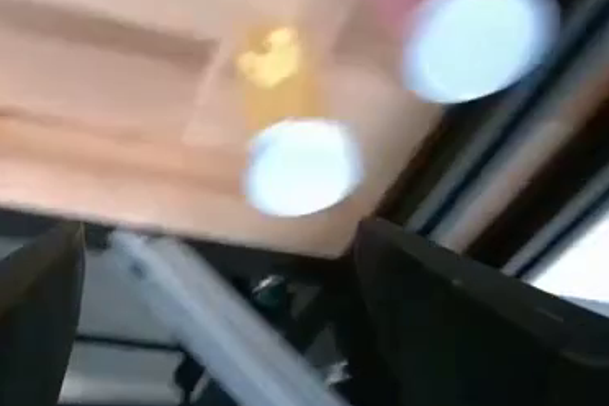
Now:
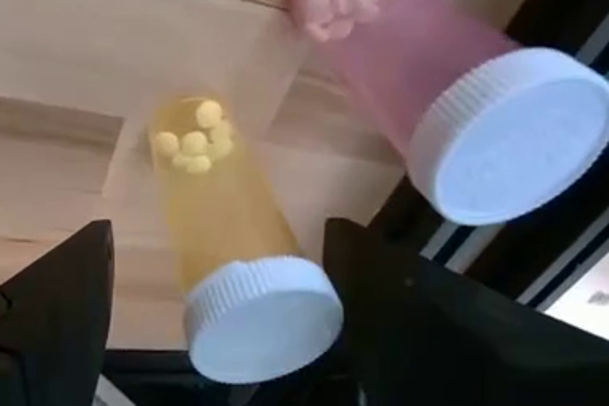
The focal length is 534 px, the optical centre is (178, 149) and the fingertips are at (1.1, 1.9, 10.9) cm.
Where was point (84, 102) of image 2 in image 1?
[188, 27]
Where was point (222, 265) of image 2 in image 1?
[274, 124]
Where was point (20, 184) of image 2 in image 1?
[136, 89]
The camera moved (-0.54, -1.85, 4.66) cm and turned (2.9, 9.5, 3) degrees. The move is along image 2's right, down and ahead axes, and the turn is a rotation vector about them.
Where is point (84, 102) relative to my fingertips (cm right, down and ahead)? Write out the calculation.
Match in image 1: (188, 27)
Lens distortion: small
Corrected for the turn = (188, 27) rotated by (-2.9, -9.5, -3) degrees = (94, 56)
Shift in y = 56 − 102 = -46 px
Pixels from centre = 56 − 149 = -93 px
Depth = (focal length × move down − pixels from centre × move ahead) ÷ shift = (534 × (-1.85) − (-93) × 4.66) ÷ (-46) = (-987.9 − (-433.38)) ÷ (-46) = -554.52 ÷ (-46) = 12.1 cm
Right of the camera = (x − centre x) × depth ÷ focal length = (84 − 178) × 12.1 ÷ 534 = -2.1 cm
Down from the camera = (y − centre y) × depth ÷ focal length = (102 − 149) × 12.1 ÷ 534 = -1.1 cm
Offset = (right, down, depth) − fingertips = (-2.1, -1.1, 12.1) − (1.1, 1.9, 10.9) = (-3.2, -3.0, 1.2) cm
If I closed now, would that point be between the fingertips? no
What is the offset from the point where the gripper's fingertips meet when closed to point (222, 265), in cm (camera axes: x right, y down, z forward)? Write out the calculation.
Match in image 1: (274, 124)
Lens distortion: small
Corrected for the turn = (274, 124) rotated by (-2.9, -9.5, -3) degrees = (184, 149)
Shift in y = 149 − 265 = -116 px
Pixels from centre = 149 − 149 = 0 px
Depth = (focal length × move down − pixels from centre × move ahead) ÷ shift = (534 × (-1.85) − 0 × 4.66) ÷ (-116) = (-987.9 − 0) ÷ (-116) = -987.9 ÷ (-116) = 8.5 cm
Right of the camera = (x − centre x) × depth ÷ focal length = (222 − 178) × 8.5 ÷ 534 = 0.7 cm
Down from the camera = (y − centre y) × depth ÷ focal length = (265 − 149) × 8.5 ÷ 534 = 1.8 cm
Offset = (right, down, depth) − fingertips = (0.7, 1.8, 8.5) − (1.1, 1.9, 10.9) = (-0.4, -0.1, -2.4) cm
If I closed now, would that point be between the fingertips? yes
